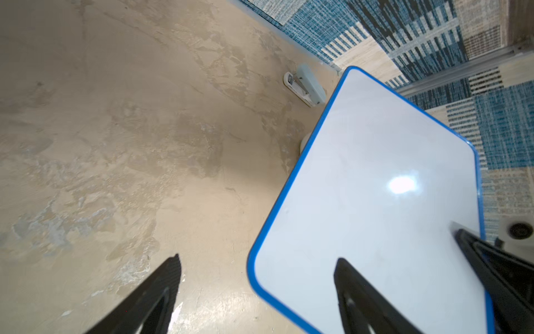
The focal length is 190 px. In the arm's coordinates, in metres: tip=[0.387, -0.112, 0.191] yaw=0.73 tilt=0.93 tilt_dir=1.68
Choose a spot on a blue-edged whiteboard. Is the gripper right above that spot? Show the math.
Blue-edged whiteboard: pixel (381, 186)
Going straight down, the gripper lands at: (172, 235)
Gap right in the image ≈ 0.143 m
Gap up in the image ≈ 0.048 m
Image right, in the arm's axes = (cos(yaw), sin(yaw)) = (cos(0.73), sin(0.73)) = (0.745, 0.667)
Image up, in the arm's axes = (-sin(yaw), cos(yaw)) = (-0.667, 0.745)
Move = gap right · image right + gap up · image up = 0.143 · (0.745, 0.667) + 0.048 · (-0.667, 0.745) = (0.075, 0.131) m
Target = tip + move = (0.387, -0.112) + (0.075, 0.131) = (0.462, 0.019) m
Length of the move = √(0.075² + 0.131²) = 0.151 m
Lined up (within 0.02 m)? 0.151 ≥ 0.02, so no
